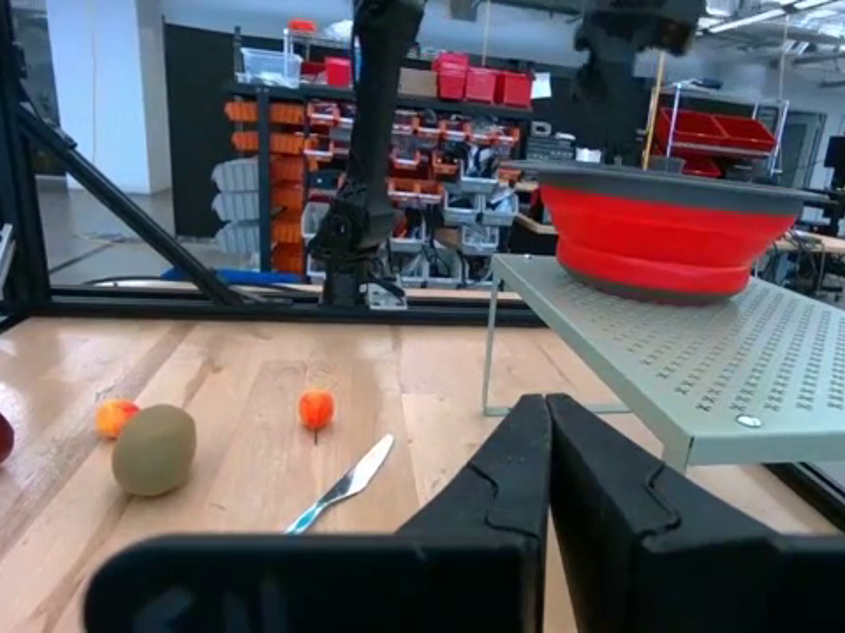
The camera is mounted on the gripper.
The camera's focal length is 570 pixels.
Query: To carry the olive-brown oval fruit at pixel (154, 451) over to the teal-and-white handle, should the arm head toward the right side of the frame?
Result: Yes.
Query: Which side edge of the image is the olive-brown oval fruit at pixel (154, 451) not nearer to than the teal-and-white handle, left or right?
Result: Right.
